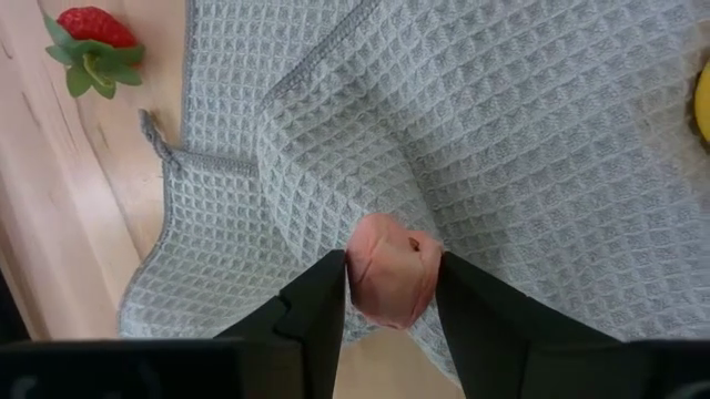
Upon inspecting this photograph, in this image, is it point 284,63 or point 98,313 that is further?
point 98,313

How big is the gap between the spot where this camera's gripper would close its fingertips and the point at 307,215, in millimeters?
51

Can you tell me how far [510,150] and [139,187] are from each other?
0.198 metres

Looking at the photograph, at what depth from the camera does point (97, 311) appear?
241 millimetres

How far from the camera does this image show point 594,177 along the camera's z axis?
0.385ft

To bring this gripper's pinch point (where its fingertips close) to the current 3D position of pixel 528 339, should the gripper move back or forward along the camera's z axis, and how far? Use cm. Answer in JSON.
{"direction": "back", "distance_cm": 5.2}

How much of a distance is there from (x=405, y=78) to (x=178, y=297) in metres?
0.161

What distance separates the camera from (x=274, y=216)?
163 mm

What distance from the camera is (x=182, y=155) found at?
0.189 meters

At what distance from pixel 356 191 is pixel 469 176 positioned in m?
0.042

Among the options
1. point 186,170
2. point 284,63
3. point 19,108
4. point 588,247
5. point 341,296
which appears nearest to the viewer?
point 341,296

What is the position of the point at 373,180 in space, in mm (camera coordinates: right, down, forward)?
(6, -9, 137)

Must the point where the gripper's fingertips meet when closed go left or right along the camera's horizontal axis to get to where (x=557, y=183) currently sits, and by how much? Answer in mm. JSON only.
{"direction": "right", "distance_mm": 57}

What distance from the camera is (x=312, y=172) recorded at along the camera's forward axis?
14.4 centimetres

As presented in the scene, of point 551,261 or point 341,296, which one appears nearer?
point 341,296

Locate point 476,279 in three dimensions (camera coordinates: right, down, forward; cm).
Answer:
(2.7, 1.8, 8.3)

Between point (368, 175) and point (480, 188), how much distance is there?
4.2 centimetres

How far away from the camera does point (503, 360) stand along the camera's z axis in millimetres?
66

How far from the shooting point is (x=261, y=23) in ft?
0.529

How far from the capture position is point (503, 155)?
0.404ft

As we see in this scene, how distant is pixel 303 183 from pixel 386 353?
0.098 meters

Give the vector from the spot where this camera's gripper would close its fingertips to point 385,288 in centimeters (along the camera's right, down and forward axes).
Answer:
(-0.3, 0.4, -1.3)

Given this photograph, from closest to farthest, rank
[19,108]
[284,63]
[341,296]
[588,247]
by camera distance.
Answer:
[341,296] → [588,247] → [284,63] → [19,108]

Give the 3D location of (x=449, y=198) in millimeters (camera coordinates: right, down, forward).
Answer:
(35, -2, 138)

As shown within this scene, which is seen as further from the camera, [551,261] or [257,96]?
[257,96]

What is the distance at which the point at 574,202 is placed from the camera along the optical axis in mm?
121

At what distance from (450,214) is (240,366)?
0.116 meters
